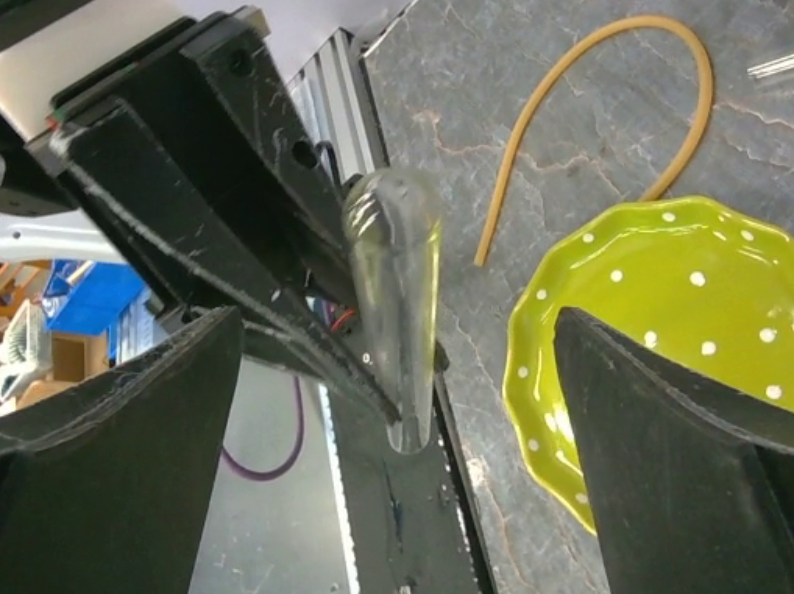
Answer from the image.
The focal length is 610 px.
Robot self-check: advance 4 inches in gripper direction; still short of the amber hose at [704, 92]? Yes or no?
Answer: Yes
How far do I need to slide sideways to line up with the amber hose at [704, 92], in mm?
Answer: Best guess: 188 millimeters to the right.
